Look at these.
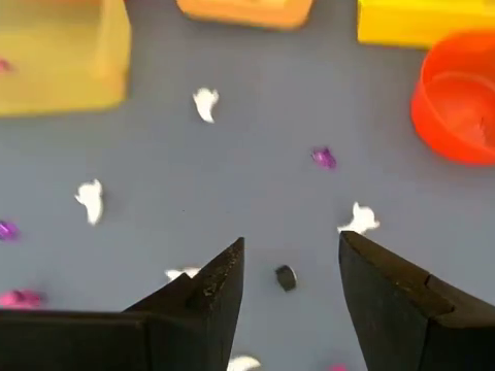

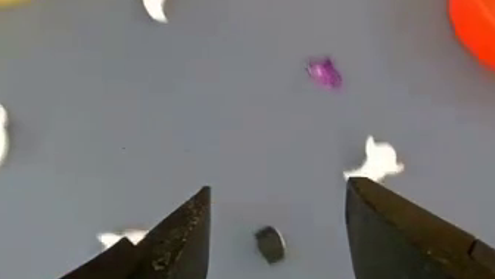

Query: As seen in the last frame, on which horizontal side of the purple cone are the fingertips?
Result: left
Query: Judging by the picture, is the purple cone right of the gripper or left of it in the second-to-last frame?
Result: right
